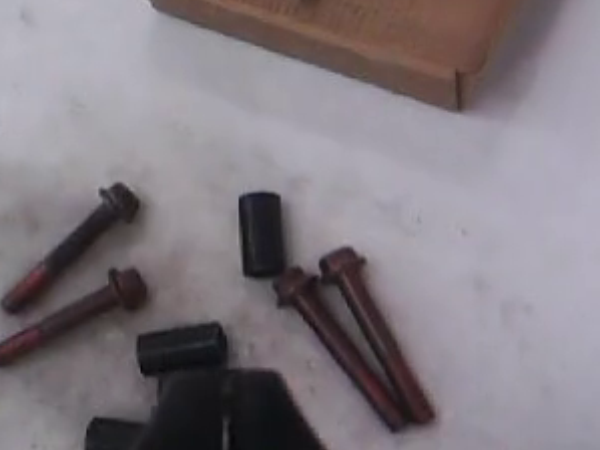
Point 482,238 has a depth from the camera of 0.412 m.
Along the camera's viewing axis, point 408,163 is 0.426 m out.
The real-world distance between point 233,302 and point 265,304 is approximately 0.014 m.
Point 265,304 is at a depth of 0.419 m.
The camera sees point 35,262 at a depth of 0.440 m.
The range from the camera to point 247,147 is 0.440 m.
